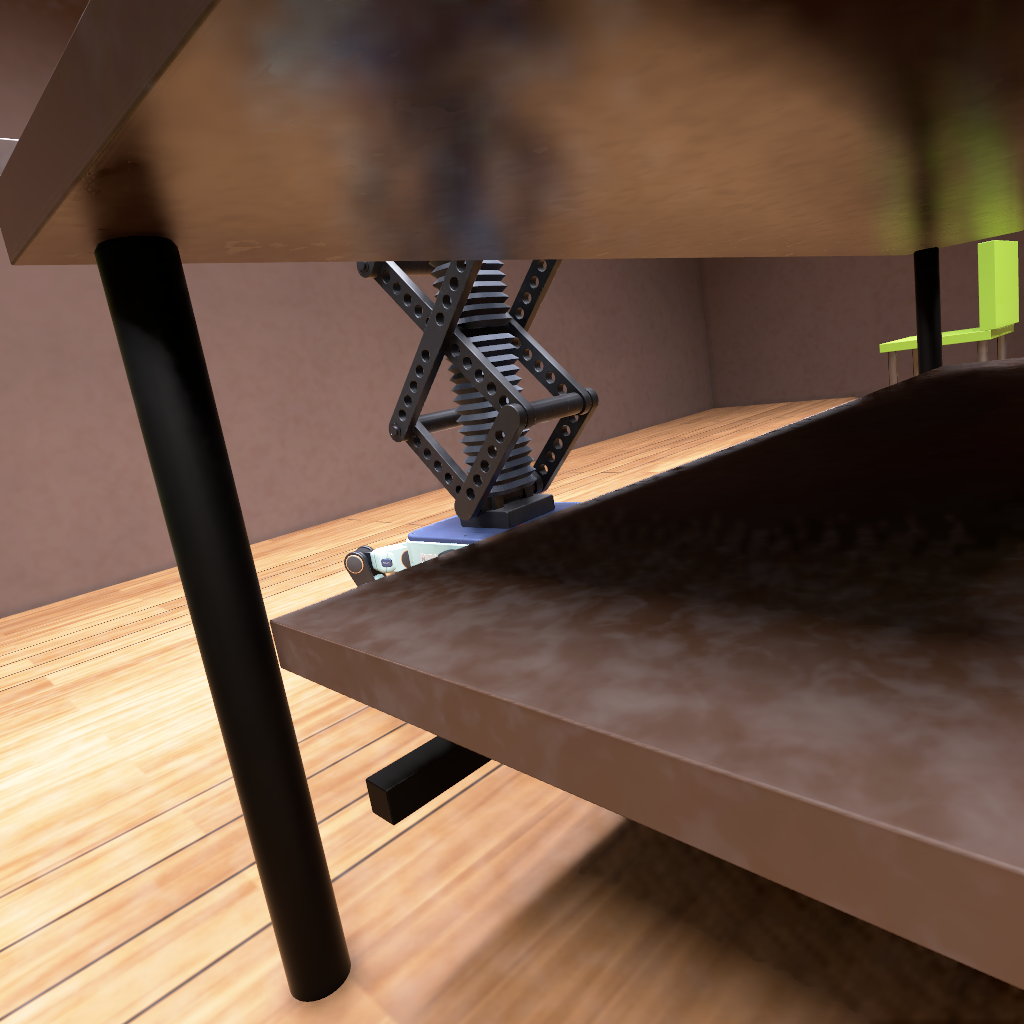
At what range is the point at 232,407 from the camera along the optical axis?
3193 millimetres

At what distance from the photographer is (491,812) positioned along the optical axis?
3.227 feet

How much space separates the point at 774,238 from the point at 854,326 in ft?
14.690

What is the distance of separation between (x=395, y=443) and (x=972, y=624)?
11.649ft

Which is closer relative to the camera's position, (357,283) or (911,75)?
(911,75)

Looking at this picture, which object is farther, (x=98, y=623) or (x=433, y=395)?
(x=433, y=395)

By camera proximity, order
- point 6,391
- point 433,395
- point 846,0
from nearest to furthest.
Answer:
point 846,0 → point 6,391 → point 433,395

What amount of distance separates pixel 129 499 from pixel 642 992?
287.7 cm

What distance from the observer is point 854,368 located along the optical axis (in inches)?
205.24

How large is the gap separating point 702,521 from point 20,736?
1.558m

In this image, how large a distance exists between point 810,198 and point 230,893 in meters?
1.187

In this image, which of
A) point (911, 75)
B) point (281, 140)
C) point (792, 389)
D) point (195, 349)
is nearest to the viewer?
point (281, 140)

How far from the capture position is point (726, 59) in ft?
1.343

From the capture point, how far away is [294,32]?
303 millimetres

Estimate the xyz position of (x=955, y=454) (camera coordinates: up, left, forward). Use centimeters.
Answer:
(7.3, -56.5, 88.3)

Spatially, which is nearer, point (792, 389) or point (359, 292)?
point (359, 292)

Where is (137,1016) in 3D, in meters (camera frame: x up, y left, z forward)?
(-0.537, 0.398, 0.737)

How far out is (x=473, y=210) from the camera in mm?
679

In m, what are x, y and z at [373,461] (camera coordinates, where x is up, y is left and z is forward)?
(0.271, 0.744, 3.725)

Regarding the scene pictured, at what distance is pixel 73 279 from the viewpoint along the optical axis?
2.743 metres

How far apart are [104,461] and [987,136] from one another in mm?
3034

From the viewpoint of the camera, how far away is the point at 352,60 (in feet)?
1.104

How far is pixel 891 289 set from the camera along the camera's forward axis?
4908 mm
